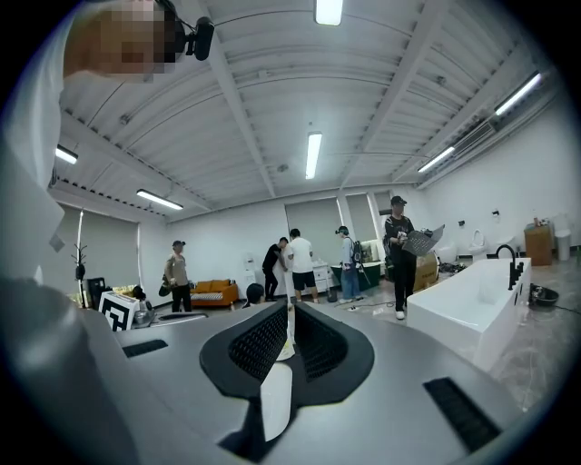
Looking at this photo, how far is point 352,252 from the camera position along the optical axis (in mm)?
2468

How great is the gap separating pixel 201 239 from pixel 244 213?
1505 mm

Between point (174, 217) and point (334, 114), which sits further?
point (174, 217)

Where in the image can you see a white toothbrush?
(275, 396)

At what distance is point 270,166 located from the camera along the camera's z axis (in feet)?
8.399

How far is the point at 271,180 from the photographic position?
3075 mm

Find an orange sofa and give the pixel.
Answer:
[217, 290]

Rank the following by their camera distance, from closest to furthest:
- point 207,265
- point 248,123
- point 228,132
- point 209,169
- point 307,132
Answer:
point 248,123
point 228,132
point 307,132
point 209,169
point 207,265

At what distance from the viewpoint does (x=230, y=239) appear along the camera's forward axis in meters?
3.618

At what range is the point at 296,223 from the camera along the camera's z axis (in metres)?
3.704

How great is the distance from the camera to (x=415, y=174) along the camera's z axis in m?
3.159

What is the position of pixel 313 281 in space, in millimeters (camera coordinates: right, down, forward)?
(419, 905, 2540)

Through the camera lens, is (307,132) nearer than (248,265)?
Yes

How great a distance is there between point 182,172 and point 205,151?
0.742 metres

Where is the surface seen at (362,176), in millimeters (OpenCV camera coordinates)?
(1973, -1619, 3418)

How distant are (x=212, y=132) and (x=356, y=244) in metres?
2.979

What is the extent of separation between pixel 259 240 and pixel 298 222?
3.764 ft

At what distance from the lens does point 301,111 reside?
1.431 meters

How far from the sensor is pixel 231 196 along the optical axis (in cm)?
346.6
